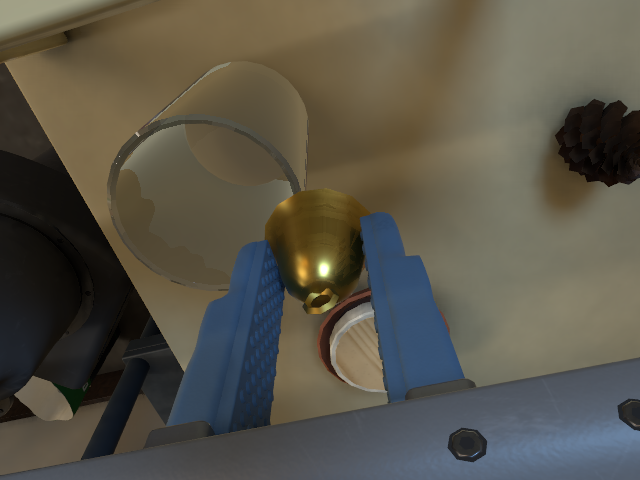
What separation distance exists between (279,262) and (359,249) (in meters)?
0.026

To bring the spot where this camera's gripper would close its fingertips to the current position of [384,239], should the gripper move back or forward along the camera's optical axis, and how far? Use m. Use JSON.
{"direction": "back", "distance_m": 0.024}

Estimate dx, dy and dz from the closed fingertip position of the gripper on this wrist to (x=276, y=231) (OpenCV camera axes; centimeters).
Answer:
(-1.5, -0.7, 0.0)

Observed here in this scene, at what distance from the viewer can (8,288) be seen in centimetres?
37.9

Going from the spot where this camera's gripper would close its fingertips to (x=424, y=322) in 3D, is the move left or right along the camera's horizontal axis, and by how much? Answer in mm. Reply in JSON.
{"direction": "right", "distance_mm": 22}

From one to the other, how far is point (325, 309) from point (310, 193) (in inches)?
1.67

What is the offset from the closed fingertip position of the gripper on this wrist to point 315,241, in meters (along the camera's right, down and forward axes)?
(-0.002, -0.004, -0.017)

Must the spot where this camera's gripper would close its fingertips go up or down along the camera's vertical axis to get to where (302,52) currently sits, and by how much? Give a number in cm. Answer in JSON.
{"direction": "up", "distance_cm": 11.4}

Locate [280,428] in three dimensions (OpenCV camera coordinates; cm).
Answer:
(-0.6, 2.8, 6.8)

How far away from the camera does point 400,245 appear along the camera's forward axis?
0.423ft

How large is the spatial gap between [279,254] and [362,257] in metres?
0.026

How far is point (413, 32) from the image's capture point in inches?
10.46

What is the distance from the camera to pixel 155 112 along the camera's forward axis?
287 millimetres

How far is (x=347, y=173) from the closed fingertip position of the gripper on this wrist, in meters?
0.162

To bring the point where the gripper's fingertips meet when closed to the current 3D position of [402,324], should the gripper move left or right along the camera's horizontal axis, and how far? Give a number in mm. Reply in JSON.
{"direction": "right", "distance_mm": 17}

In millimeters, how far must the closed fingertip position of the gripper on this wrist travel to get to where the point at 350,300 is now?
188

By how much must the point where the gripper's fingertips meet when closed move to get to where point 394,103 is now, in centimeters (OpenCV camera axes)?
(4.6, -8.9, 13.1)

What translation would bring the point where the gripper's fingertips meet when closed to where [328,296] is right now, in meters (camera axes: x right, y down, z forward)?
(0.002, 0.012, -0.020)

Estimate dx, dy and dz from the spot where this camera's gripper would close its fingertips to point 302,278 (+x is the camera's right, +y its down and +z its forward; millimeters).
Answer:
(-5, 7, -20)

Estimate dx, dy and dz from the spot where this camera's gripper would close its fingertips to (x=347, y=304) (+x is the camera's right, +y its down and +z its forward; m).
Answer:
(0.020, 0.043, 0.185)
